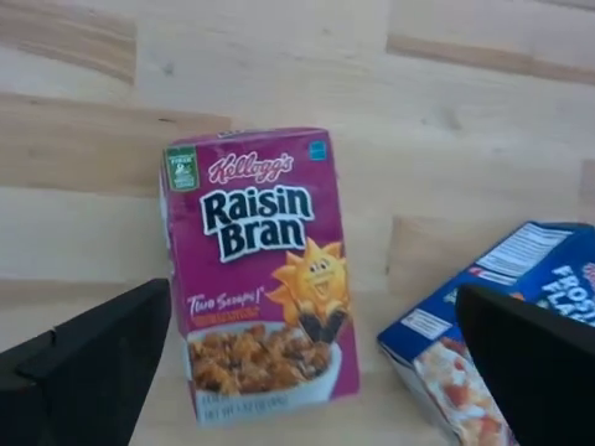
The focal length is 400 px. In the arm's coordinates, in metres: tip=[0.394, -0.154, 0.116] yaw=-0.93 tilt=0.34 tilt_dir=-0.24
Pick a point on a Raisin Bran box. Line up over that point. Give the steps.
Raisin Bran box: pixel (257, 273)
Where the gripper would land: (264, 253)
Gap right in the picture ≈ -0.003 m
Gap up in the picture ≈ -0.008 m
Picture right, in the arm's axes = (cos(yaw), sin(yaw)) = (cos(-0.93), sin(-0.93)) = (0.598, -0.802)
Picture up, in the arm's axes = (-sin(yaw), cos(yaw)) = (0.802, 0.598)
Move = gap right · picture right + gap up · picture up = -0.003 · (0.598, -0.802) + (-0.008) · (0.802, 0.598) = (-0.008, -0.002) m
Goal = tip + move = (0.394, -0.154) + (-0.008, -0.002) = (0.386, -0.156) m
Length of the move = √((-0.008)² + (-0.002)²) = 0.008 m
Lined up before moving (within 0.02 m)? 0.008 < 0.02, so yes
